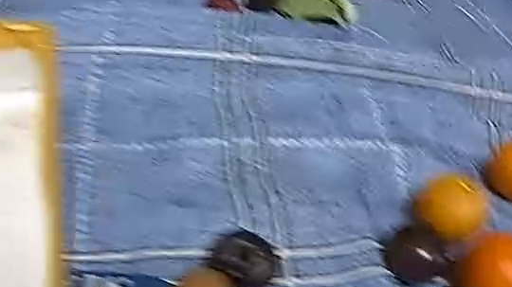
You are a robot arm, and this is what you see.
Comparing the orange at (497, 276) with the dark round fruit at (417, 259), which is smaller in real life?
the dark round fruit
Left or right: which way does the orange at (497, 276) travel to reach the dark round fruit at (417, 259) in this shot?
left
